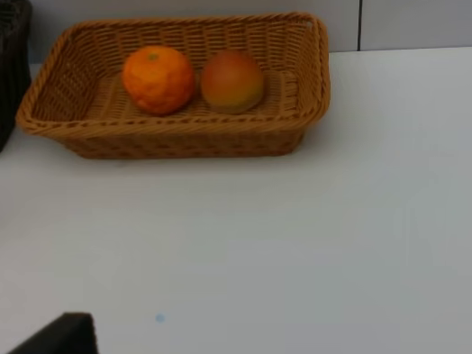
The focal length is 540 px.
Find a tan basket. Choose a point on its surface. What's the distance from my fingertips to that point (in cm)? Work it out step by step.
Where the fingertips would meet: at (304, 337), depth ≈ 12.0 cm
Tan basket: at (177, 140), depth ≈ 53.1 cm
Forward = object depth − fingertip depth = 53.1 − 12.0 = 41.1 cm
Right of the fingertips ≈ -10.7 cm
Down from the fingertips ≈ -8.7 cm
Total distance = √(forward² + right² + down²) = √(41.1² + (-10.7)² + (-8.7)²) = 43.4 cm
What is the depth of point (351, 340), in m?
0.415
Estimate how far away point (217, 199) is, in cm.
52.7
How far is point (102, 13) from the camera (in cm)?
65.3
